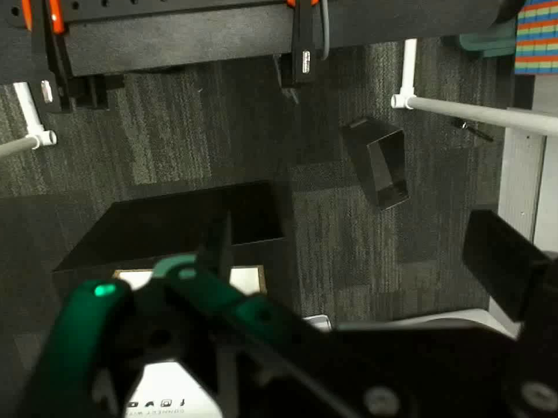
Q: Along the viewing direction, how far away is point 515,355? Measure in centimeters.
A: 7.5cm or so.
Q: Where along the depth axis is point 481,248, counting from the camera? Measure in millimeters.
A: The camera is 150mm from point 481,248.
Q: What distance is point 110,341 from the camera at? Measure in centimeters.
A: 8.6cm from the camera.
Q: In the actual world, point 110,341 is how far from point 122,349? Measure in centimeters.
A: Straight line: 0.3cm.
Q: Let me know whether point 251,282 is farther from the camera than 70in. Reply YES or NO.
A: NO
